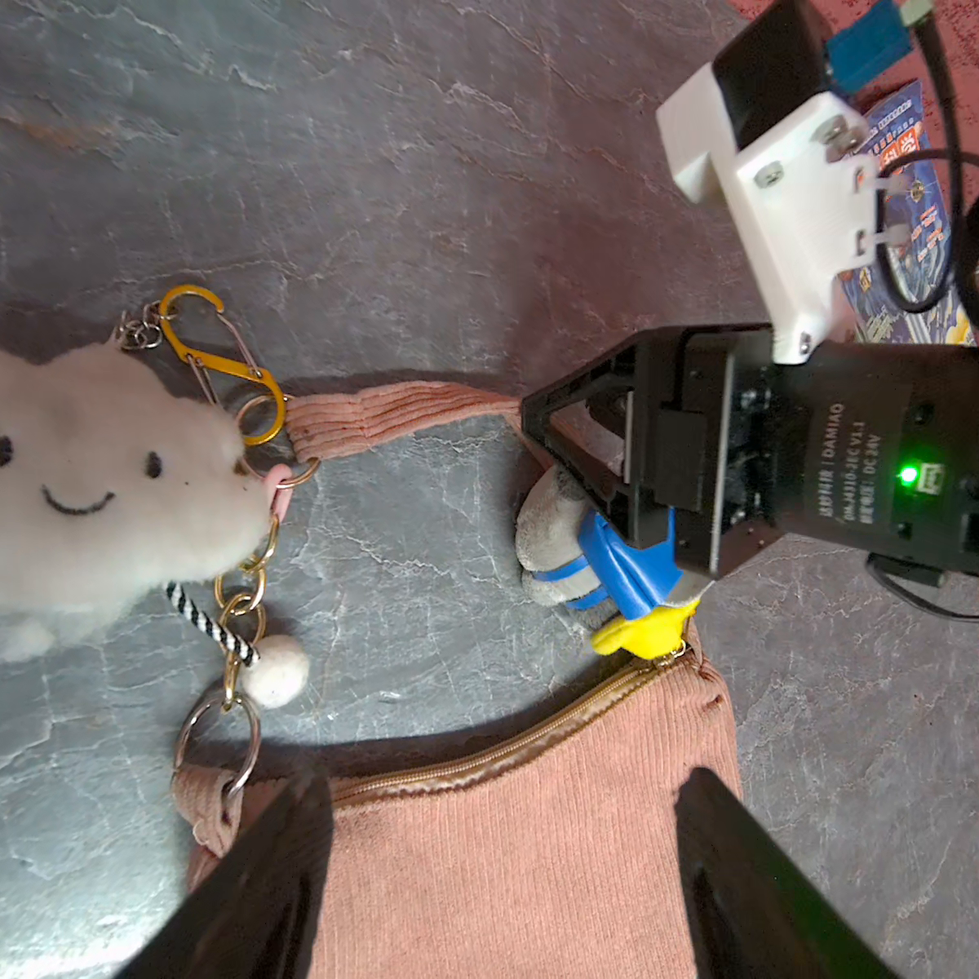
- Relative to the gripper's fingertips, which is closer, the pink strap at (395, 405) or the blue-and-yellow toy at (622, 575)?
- the blue-and-yellow toy
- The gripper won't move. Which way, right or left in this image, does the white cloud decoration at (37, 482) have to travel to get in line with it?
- right
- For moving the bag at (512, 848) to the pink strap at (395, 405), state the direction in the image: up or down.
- up
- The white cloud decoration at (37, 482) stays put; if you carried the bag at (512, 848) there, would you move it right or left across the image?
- left
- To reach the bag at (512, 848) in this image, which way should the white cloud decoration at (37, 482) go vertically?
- down
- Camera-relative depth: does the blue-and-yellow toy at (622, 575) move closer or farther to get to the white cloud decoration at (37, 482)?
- closer
